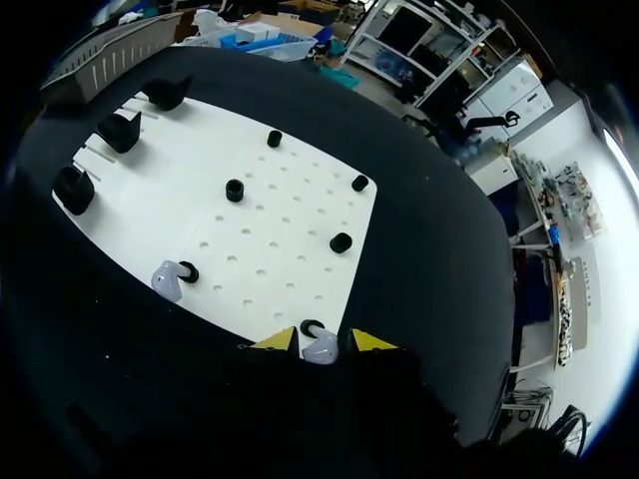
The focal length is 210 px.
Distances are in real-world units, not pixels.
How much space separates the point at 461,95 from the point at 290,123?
3.074m

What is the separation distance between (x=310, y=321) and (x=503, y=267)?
381mm

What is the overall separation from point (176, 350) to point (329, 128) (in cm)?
24.2

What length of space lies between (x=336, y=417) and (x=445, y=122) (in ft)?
8.113

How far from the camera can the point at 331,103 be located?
0.726 ft

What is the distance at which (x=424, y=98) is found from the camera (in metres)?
2.009

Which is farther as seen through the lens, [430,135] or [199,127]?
[430,135]

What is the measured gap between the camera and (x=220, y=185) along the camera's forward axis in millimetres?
129

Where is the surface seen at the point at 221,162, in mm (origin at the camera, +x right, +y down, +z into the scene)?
(-77, -66, 134)

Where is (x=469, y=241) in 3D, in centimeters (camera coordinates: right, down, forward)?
(20.4, -1.2, 24.4)

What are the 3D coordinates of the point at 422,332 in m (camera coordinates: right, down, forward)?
(0.090, 0.075, 0.166)

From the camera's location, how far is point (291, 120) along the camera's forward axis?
0.606 feet

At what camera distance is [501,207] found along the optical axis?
6.032 ft

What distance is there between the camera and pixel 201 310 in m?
0.104

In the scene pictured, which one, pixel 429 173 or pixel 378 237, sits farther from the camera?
pixel 429 173

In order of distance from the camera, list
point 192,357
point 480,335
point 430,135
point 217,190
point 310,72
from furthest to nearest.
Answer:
point 430,135
point 310,72
point 480,335
point 217,190
point 192,357

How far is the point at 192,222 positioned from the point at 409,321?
18.4 cm

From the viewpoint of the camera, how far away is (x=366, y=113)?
0.800 ft

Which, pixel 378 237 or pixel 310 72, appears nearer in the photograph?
pixel 378 237

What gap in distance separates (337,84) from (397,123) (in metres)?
0.112

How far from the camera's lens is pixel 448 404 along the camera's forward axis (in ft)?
0.510

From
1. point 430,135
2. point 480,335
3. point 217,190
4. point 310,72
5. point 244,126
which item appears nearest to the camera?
point 217,190

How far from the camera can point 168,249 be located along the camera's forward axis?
0.344 feet
